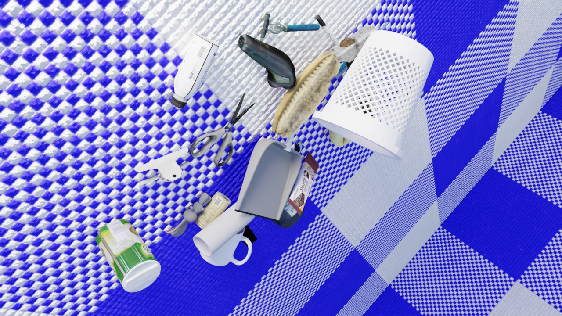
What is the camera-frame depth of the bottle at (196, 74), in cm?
62.9
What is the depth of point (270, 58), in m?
0.697
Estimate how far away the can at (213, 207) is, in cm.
86.2
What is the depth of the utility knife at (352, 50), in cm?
91.9
